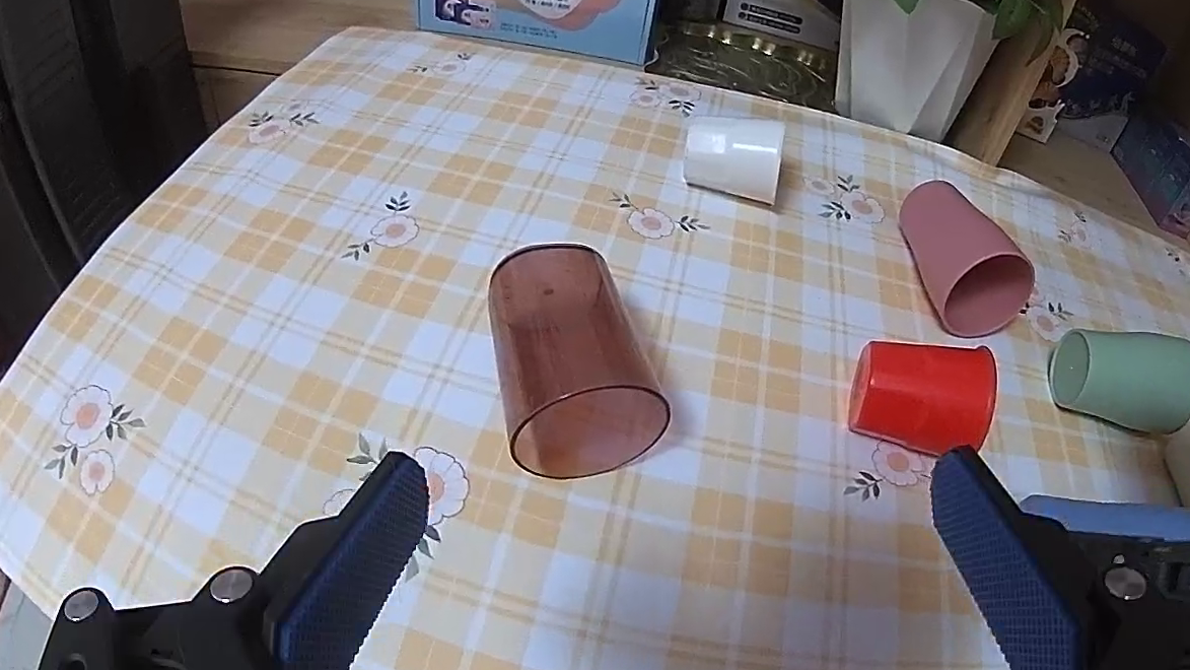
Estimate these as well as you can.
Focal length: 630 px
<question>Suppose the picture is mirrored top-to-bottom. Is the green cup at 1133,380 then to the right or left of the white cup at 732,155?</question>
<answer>Right</answer>
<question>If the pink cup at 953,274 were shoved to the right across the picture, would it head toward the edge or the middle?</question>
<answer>The edge</answer>
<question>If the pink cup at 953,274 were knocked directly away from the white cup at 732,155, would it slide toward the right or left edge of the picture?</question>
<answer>Right</answer>
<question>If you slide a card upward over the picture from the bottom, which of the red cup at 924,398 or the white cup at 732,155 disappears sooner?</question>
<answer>The red cup</answer>
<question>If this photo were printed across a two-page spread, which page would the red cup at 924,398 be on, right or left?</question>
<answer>Right</answer>
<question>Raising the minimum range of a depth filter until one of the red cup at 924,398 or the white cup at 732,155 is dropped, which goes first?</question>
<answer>The red cup</answer>
